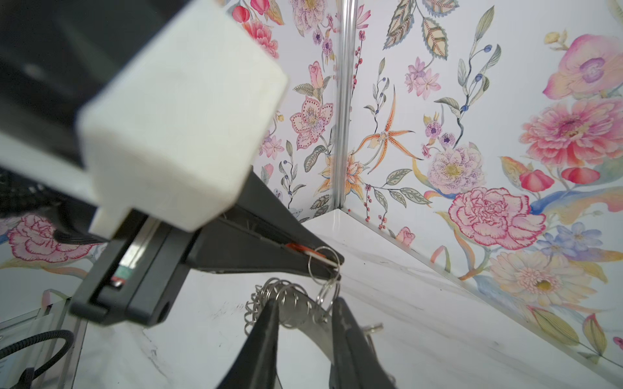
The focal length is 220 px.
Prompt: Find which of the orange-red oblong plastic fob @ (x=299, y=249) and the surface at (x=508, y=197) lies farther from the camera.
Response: the surface at (x=508, y=197)

